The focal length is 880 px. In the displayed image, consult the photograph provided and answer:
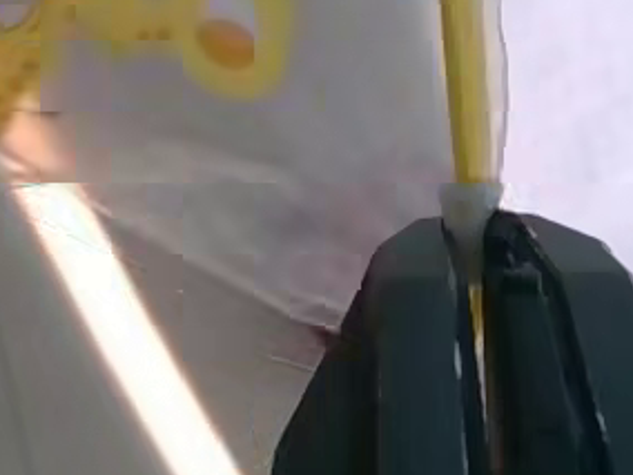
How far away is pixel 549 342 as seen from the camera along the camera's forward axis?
0.073 m

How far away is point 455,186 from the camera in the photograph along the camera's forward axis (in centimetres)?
10.6

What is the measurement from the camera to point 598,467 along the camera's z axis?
0.064 metres

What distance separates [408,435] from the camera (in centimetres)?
6.7

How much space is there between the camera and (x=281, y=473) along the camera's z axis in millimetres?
70

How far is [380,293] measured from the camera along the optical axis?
8.1cm

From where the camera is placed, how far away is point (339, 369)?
0.076 m
